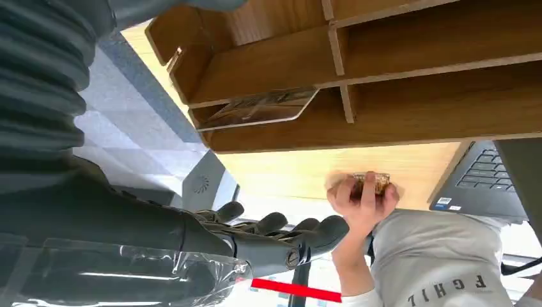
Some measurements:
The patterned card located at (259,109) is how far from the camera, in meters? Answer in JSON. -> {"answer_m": 0.135}
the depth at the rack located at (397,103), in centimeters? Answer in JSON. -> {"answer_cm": 14.9}
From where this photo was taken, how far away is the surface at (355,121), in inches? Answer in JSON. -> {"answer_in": 6.0}
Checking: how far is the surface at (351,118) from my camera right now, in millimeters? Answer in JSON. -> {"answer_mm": 148}
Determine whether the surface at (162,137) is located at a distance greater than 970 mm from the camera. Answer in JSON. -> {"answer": true}
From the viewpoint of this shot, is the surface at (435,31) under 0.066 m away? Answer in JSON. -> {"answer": false}
